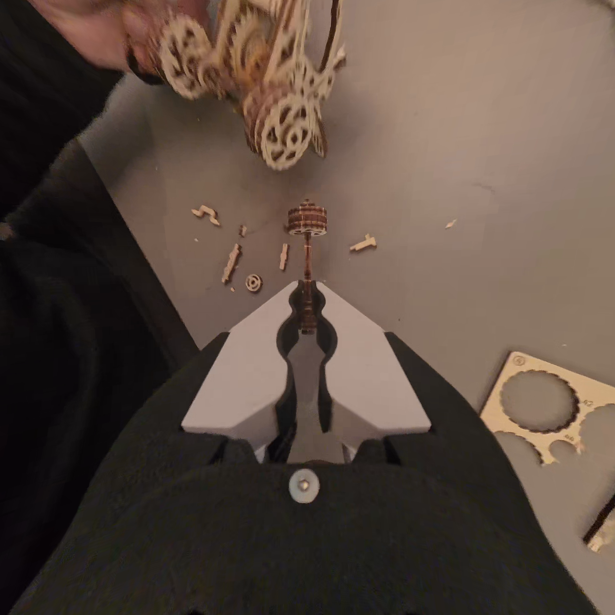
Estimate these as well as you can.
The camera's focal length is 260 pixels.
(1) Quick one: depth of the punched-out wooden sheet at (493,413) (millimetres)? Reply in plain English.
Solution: It's about 140 millimeters away.
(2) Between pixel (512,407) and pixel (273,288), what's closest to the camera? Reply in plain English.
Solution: Should be pixel (512,407).
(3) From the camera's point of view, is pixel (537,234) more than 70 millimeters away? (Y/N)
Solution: Y
